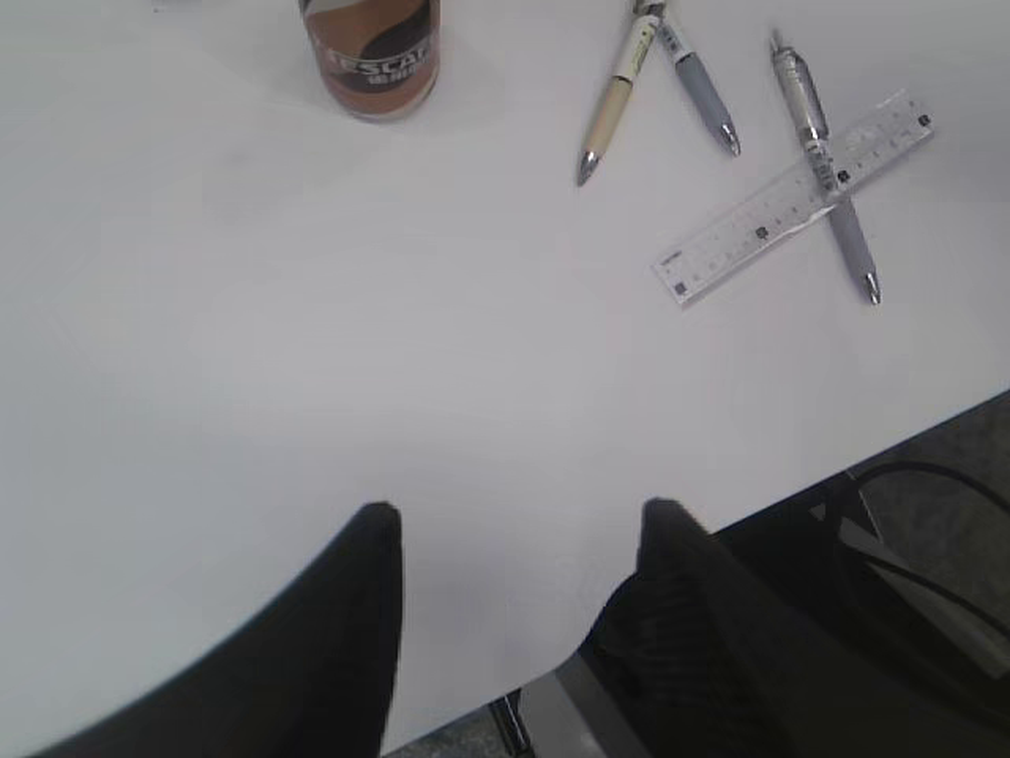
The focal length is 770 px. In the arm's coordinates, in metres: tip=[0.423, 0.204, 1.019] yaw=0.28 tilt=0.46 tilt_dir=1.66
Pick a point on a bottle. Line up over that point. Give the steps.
Bottle: pixel (376, 46)
Spot straight below the gripper: (464, 461)
Gap right in the picture: about -0.039 m
Gap up in the picture: about 0.169 m
Picture right, in the arm's axes = (cos(yaw), sin(yaw)) = (cos(0.28), sin(0.28)) = (0.961, 0.276)
Picture up, in the arm's axes = (-sin(yaw), cos(yaw)) = (-0.276, 0.961)
Move = gap right * picture right + gap up * picture up = -0.039 * (0.961, 0.276) + 0.169 * (-0.276, 0.961) = (-0.084, 0.152) m
Goal = tip + move = (0.423, 0.204) + (-0.084, 0.152) = (0.339, 0.356) m
Length of the move = sqrt((-0.084)^2 + 0.152^2) = 0.174 m
Lined up to begin with (within 0.02 m)? 0.174 >= 0.02, so no
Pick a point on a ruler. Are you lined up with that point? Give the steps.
Ruler: pixel (871, 146)
Spot straight below the gripper: (464, 461)
Gap right in the picture: about 0.210 m
Gap up in the picture: about 0.163 m
Picture right, in the arm's axes = (cos(yaw), sin(yaw)) = (cos(0.28), sin(0.28)) = (0.961, 0.276)
Picture up, in the arm's axes = (-sin(yaw), cos(yaw)) = (-0.276, 0.961)
Move = gap right * picture right + gap up * picture up = 0.210 * (0.961, 0.276) + 0.163 * (-0.276, 0.961) = (0.157, 0.215) m
Goal = tip + move = (0.423, 0.204) + (0.157, 0.215) = (0.580, 0.419) m
Length of the move = sqrt(0.157^2 + 0.215^2) = 0.266 m
Lined up (within 0.02 m)? 0.266 >= 0.02, so no
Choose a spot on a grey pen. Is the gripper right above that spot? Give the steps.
Grey pen: pixel (791, 67)
Spot straight below the gripper: (464, 461)
Gap right in the picture: about 0.166 m
Gap up in the picture: about 0.201 m
Picture right, in the arm's axes = (cos(yaw), sin(yaw)) = (cos(0.28), sin(0.28)) = (0.961, 0.276)
Picture up, in the arm's axes = (-sin(yaw), cos(yaw)) = (-0.276, 0.961)
Move = gap right * picture right + gap up * picture up = 0.166 * (0.961, 0.276) + 0.201 * (-0.276, 0.961) = (0.104, 0.239) m
Goal = tip + move = (0.423, 0.204) + (0.104, 0.239) = (0.527, 0.443) m
Length of the move = sqrt(0.104^2 + 0.239^2) = 0.261 m
Lined up (within 0.02 m)? 0.261 >= 0.02, so no
